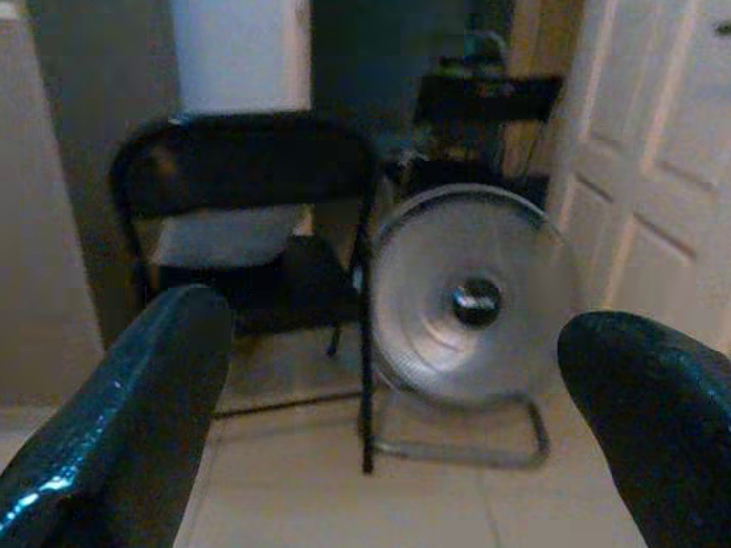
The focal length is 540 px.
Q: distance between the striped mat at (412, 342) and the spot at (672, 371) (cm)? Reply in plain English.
No striped mat in view, so I can't say.
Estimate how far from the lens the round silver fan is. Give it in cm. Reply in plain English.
That's 98.0 cm.
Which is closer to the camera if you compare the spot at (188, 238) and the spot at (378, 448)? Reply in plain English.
The spot at (188, 238) is nearer.
